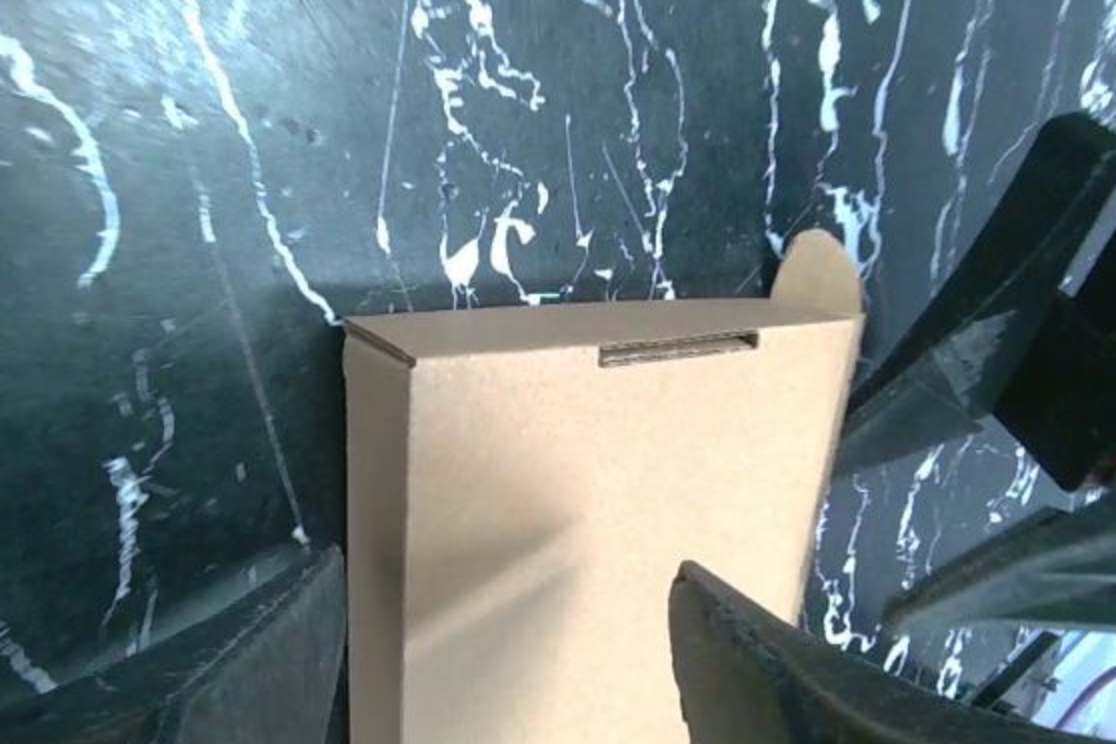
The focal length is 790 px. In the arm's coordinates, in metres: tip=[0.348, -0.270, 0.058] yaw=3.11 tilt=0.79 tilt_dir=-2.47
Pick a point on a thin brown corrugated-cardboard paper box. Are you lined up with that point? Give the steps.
Thin brown corrugated-cardboard paper box: pixel (549, 455)
Going straight down, the gripper lands at: (485, 562)
Error right in the picture ≈ 0.014 m
Error up in the picture ≈ 0.019 m
Picture right, in the arm's axes = (cos(yaw), sin(yaw)) = (cos(3.11), sin(3.11)) = (-1.000, 0.032)
Picture up, in the arm's axes = (-sin(yaw), cos(yaw)) = (-0.032, -1.000)
Move = error right × picture right + error up × picture up = 0.014 × (-1.000, 0.032) + 0.019 × (-0.032, -1.000) = (-0.015, -0.019) m
Goal = tip + move = (0.348, -0.270) + (-0.015, -0.019) = (0.333, -0.289) m
Length of the move = √((-0.015)² + (-0.019)²) = 0.024 m
Lined up (within 0.02 m)? 0.024 ≥ 0.02, so no
